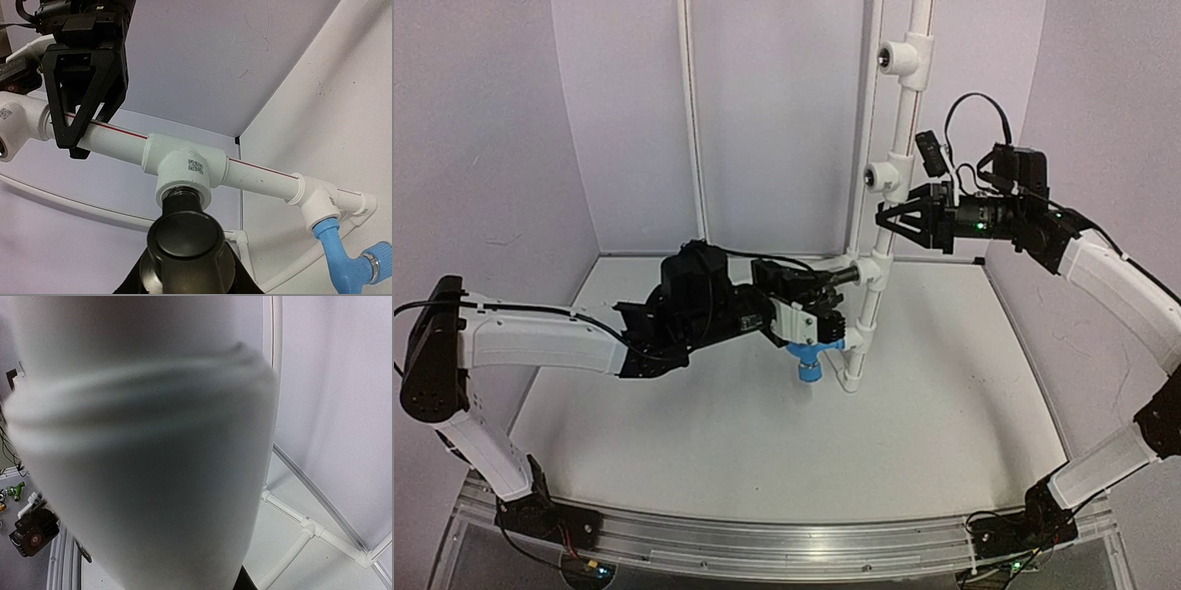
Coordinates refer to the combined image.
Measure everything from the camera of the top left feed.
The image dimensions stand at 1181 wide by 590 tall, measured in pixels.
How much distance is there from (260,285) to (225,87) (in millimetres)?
586

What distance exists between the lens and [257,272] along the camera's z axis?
1.502ft

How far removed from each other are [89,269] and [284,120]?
0.684 m

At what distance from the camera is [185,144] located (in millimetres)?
156

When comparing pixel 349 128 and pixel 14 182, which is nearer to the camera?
pixel 349 128

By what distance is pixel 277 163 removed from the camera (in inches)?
20.56

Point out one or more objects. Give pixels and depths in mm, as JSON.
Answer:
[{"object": "black faucet", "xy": [187, 235], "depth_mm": 65}, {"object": "white tee", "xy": [184, 168], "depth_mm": 135}]

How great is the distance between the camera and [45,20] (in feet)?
0.504

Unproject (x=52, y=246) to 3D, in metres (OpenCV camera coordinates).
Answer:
(-0.398, 0.297, 0.460)

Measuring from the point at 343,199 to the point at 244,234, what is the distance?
0.416 m

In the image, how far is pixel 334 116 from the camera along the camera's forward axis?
350mm

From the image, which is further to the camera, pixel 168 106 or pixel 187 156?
pixel 168 106

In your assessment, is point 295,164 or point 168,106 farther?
point 168,106

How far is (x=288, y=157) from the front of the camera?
1.577ft

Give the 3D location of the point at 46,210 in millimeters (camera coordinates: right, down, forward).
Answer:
(-440, 203, 507)

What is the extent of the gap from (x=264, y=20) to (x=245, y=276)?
1.843 feet

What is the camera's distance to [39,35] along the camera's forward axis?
48.7 cm

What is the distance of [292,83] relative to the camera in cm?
51.8
